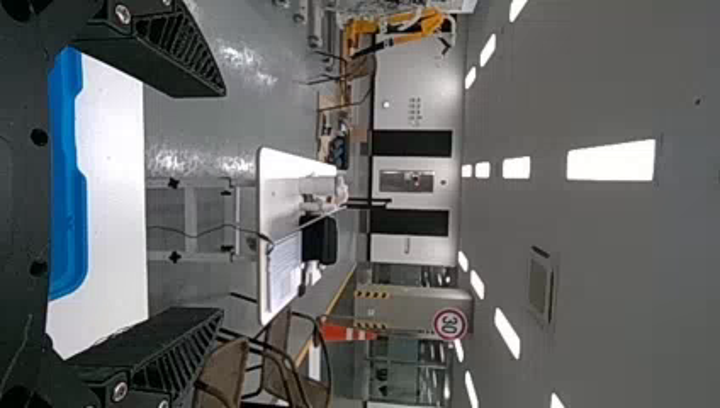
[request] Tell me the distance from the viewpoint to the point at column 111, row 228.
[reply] 514 millimetres
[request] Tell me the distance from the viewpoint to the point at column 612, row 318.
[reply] 2740 millimetres
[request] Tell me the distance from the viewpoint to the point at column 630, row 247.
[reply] 2525 millimetres
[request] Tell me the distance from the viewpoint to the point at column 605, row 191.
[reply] 2860 millimetres
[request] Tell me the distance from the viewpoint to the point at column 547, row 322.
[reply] 3879 millimetres
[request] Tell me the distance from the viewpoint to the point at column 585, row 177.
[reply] 3151 millimetres
